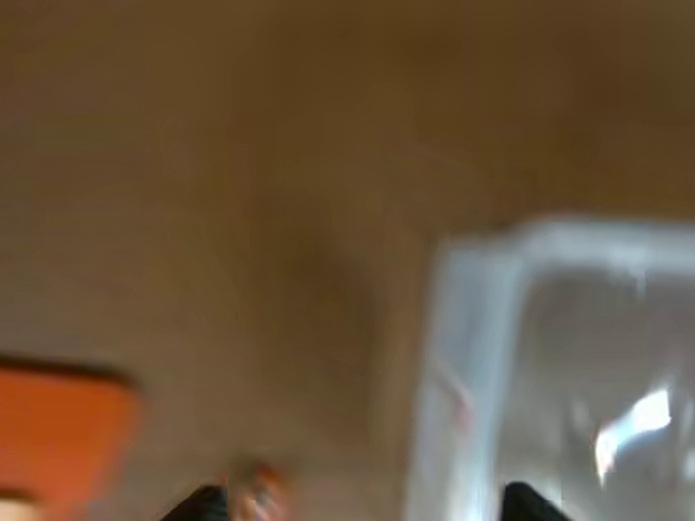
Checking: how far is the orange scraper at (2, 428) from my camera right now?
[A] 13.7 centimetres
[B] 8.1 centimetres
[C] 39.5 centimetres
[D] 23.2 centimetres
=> [D]
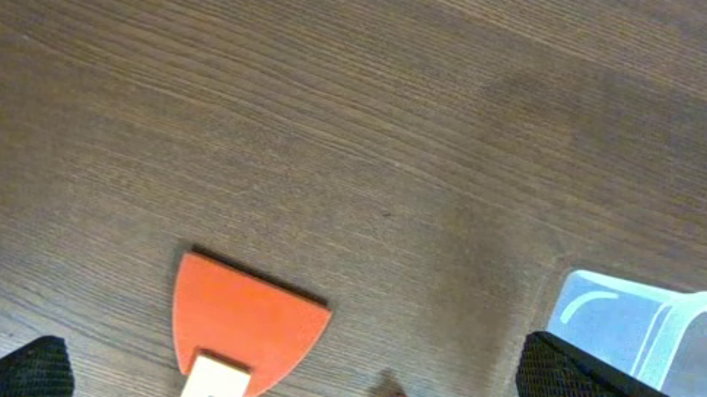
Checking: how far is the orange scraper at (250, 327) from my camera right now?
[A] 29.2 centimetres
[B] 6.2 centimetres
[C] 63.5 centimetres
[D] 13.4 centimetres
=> [A]
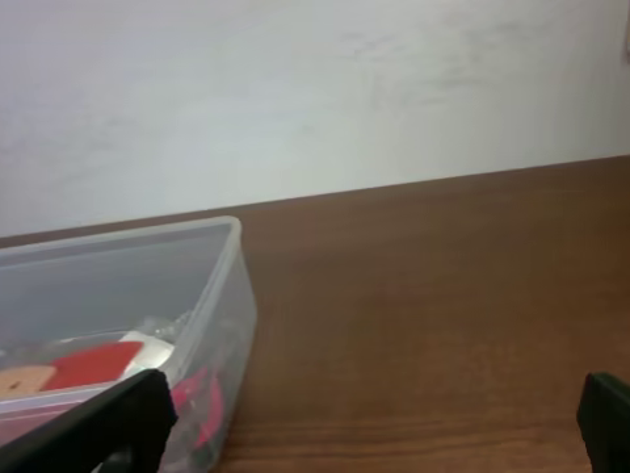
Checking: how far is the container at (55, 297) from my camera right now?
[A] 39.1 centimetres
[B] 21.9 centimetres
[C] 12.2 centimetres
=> [A]
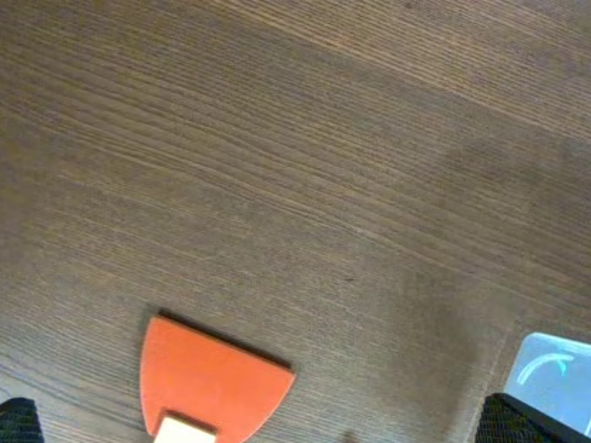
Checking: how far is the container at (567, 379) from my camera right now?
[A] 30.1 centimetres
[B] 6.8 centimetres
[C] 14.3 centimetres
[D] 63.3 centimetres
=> [A]
